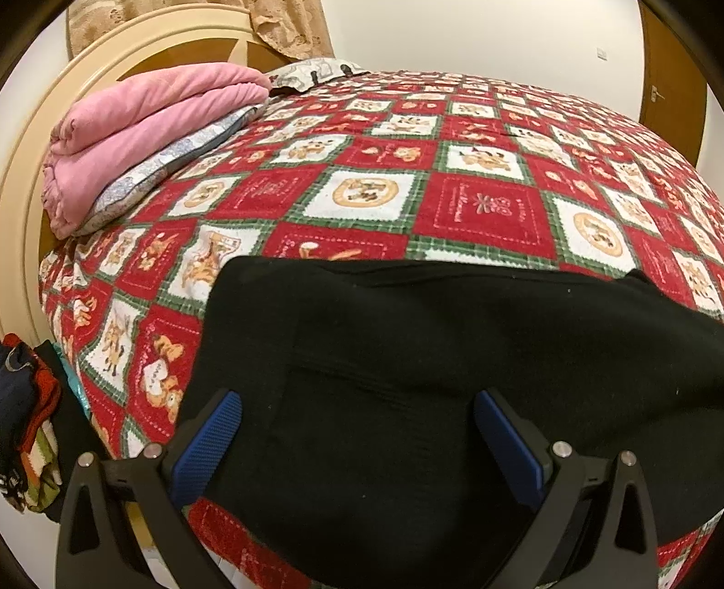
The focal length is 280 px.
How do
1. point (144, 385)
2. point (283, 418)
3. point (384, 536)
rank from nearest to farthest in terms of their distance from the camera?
point (384, 536)
point (283, 418)
point (144, 385)

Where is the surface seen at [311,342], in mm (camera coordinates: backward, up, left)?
(-119, -21, 22)

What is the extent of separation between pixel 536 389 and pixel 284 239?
177 mm

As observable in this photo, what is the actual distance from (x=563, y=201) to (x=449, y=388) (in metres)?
0.20

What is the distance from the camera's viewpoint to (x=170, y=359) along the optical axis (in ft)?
0.50

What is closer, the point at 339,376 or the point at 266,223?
the point at 339,376

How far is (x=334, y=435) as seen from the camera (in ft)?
0.33

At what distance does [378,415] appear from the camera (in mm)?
103

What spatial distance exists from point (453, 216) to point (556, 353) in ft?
0.39

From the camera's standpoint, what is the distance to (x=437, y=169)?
232 mm

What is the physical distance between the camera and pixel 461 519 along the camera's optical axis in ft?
0.24

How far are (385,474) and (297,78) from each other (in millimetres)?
1022

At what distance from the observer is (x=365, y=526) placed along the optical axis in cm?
7.6

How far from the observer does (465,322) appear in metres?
0.11

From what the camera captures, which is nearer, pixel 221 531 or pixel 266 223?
pixel 221 531

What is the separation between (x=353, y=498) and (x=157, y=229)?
32.1cm

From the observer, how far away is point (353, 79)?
841 millimetres

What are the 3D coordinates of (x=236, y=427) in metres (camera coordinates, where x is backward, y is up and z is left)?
(-0.098, -0.054, 0.052)

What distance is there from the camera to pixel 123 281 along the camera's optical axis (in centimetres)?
21.3

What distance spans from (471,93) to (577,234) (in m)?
0.61

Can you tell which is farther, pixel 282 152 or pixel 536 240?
pixel 282 152

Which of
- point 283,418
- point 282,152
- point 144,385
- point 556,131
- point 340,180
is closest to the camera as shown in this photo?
point 283,418

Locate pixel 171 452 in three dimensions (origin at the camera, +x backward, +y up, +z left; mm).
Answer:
(-59, -46, 56)
